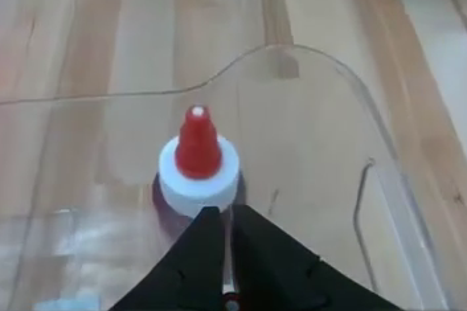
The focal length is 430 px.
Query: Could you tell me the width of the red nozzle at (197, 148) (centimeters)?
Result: 1.1
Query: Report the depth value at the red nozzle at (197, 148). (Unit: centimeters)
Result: 12.7
